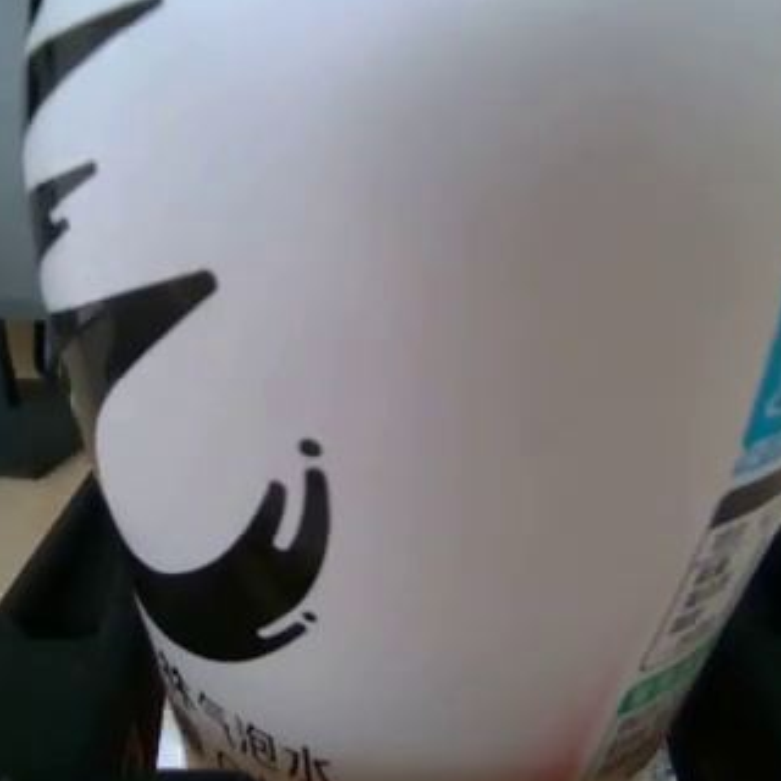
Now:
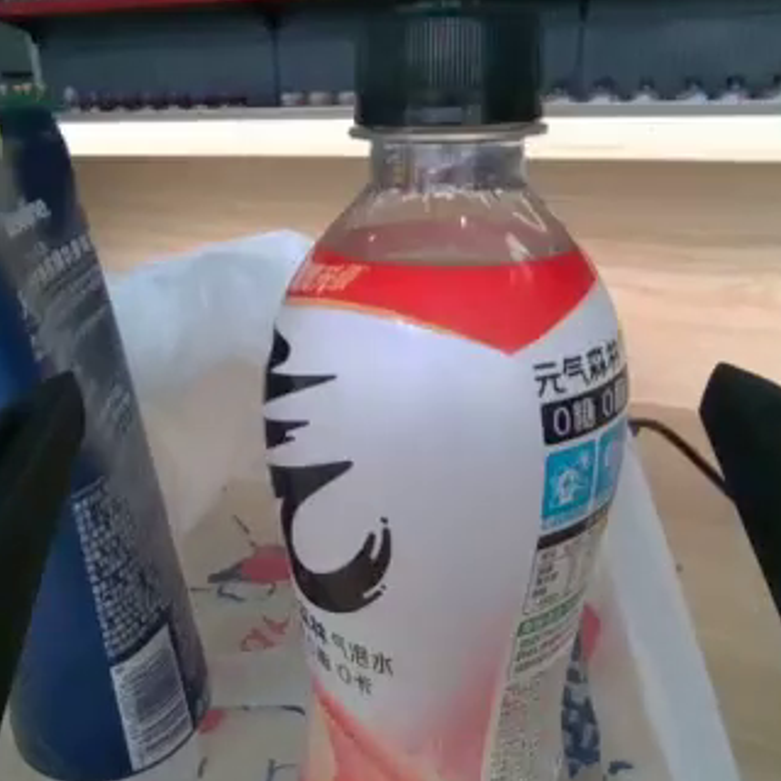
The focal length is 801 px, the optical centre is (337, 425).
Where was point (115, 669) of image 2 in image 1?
hidden
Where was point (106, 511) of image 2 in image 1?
hidden
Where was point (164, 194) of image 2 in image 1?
hidden
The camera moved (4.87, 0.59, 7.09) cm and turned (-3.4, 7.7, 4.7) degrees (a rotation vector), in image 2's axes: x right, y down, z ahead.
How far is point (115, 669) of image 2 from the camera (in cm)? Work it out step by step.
Match in image 1: hidden, so can't triangulate
Estimated depth ≈ 19.0 cm
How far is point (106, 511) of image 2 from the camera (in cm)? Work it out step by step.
Match in image 1: hidden, so can't triangulate
Estimated depth ≈ 18.0 cm
